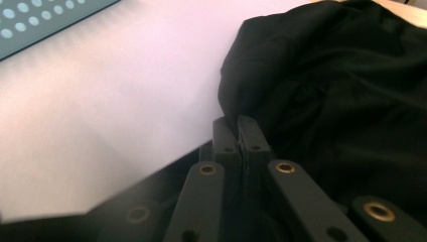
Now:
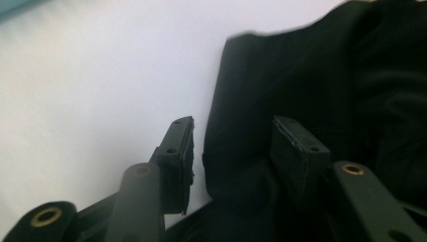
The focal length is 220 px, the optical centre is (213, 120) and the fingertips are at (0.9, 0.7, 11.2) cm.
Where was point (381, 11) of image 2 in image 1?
[347, 11]
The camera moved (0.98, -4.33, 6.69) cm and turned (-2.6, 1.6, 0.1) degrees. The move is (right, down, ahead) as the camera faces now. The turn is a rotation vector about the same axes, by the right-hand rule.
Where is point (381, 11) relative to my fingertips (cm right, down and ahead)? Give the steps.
Same point in image 1: (347, 11)
Lens distortion: small
With the camera's turn undone = (347, 11) rotated by (2.6, -1.6, -0.1) degrees = (342, 0)
Disparity in x = 342 - 381 = -39 px
Pixels from centre = 342 - 213 = 129 px
Depth = (focal length · move right - pixels from centre · move ahead) / disparity = (220 · 0.98 - 129 · 6.69) / (-39) = (215.6 - 863.01) / (-39) = -647.41 / (-39) = 16.6 cm
Right of the camera = (x - centre x) · depth / focal length = (381 - 213) · 16.6 / 220 = 12.7 cm
Down from the camera = (y - centre y) · depth / focal length = (11 - 120) · 16.6 / 220 = -8.2 cm
From the fingertips = (right, down, depth) - fingertips = (12.7, -8.2, 16.6) - (0.9, 0.7, 11.2) = (11.8, -8.9, 5.4) cm
Between the fingers? no
